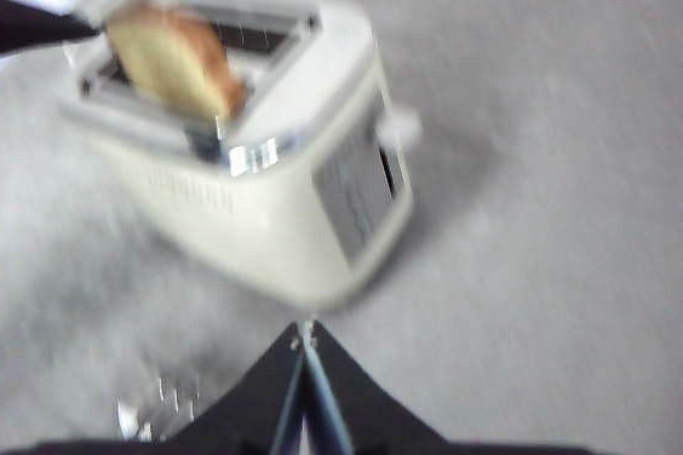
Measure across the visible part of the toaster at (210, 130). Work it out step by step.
True size ≈ 26.6 cm
Edges: (61, 99), (407, 172)
Size in pixels = √((407 − 61)² + (172 − 99)²) = 354 px
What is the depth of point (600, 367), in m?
0.357
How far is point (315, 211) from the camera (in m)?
0.349
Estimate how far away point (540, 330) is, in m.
0.383
